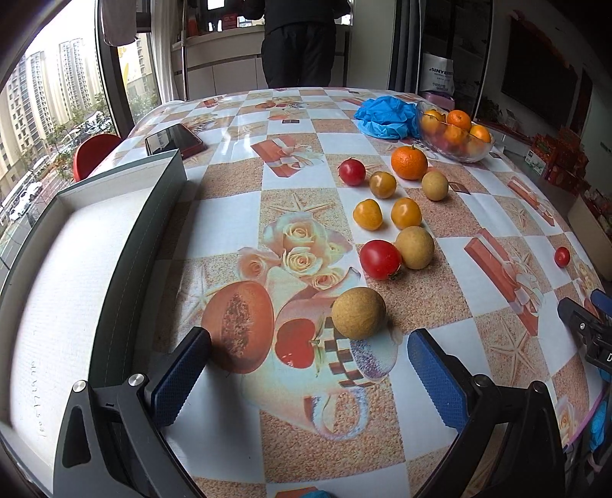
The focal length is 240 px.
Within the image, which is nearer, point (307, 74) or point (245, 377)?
point (245, 377)

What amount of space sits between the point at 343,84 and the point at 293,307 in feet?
5.485

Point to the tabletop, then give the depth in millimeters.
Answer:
[230, 214], 171 millimeters

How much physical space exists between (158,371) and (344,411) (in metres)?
0.080

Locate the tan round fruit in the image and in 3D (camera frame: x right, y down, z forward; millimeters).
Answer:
(358, 312), at (21, 22, 99)

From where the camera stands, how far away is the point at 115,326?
9.5cm

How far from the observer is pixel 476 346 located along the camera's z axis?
0.346ft

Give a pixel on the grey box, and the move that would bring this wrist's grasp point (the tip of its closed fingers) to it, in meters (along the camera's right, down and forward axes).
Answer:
[153,230], offset (-0.114, -0.058, 0.015)

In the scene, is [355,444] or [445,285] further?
[445,285]

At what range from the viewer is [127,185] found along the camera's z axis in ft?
0.613

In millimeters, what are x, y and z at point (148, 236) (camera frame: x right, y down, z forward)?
(-113, -18, 139)

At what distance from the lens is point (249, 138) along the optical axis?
26.6cm

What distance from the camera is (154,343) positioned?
4.20 inches

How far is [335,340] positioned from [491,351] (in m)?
0.098

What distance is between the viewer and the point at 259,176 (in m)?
0.203

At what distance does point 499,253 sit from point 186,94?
1.655 m

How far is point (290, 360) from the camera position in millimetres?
107

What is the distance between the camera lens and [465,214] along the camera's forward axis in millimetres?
179

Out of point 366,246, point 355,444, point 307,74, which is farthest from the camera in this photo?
point 307,74

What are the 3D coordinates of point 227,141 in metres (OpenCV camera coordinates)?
(-0.105, -0.156, 0.265)
